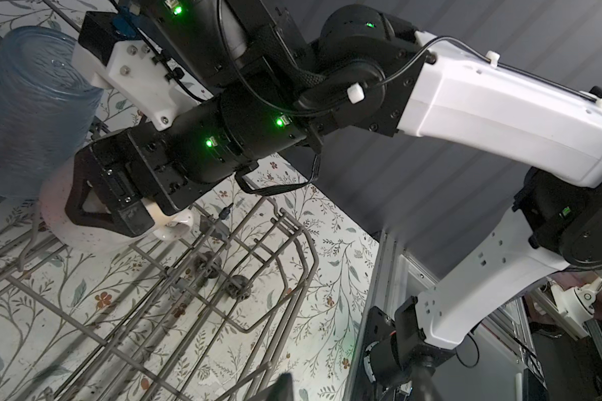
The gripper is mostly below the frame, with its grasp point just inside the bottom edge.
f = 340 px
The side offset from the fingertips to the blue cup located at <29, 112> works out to 27 cm to the left.
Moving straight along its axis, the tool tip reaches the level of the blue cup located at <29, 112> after 22 cm.
